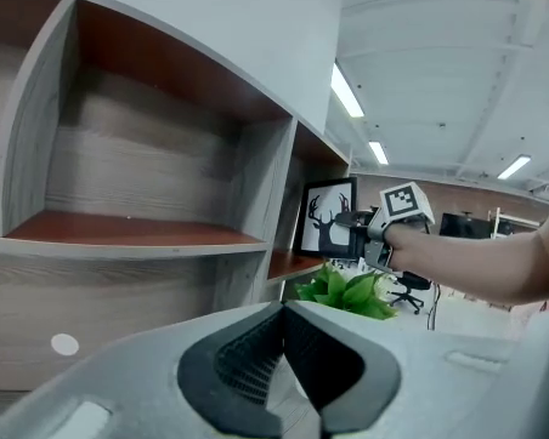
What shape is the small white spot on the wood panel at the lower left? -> It is round, roughly an oval.
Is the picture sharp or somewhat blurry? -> It is somewhat blurry, with soft detail in many places.
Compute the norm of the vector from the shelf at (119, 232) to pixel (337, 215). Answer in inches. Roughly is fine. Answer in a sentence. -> It's about 15 inches.
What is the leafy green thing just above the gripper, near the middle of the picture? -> It is a green plant, either real or artificial.
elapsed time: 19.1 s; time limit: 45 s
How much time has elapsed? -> 19.1 s
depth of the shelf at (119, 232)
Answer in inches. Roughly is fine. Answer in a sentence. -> The shelf at (119, 232) sits about 7 inches away.
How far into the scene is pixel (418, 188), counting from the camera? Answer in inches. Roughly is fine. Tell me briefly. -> Estimated at 11 inches.
